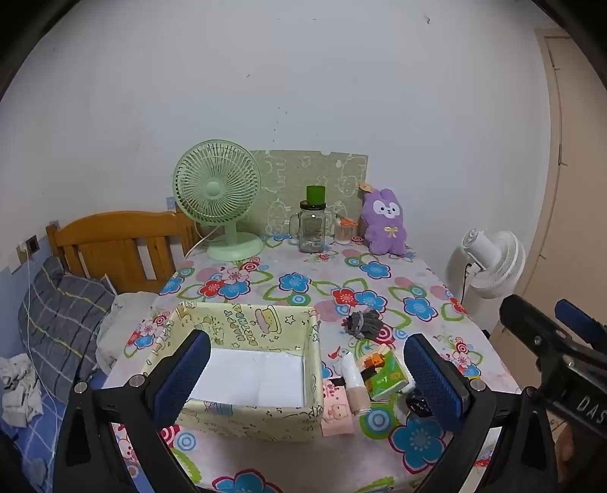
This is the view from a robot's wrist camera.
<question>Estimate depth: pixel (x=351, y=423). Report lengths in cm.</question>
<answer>24</answer>
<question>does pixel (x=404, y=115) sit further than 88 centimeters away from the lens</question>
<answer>no</answer>
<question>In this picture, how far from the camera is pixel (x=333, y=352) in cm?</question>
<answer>36</answer>
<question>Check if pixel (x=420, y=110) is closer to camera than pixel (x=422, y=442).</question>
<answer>no</answer>
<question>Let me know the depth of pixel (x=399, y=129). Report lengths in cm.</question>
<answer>64</answer>
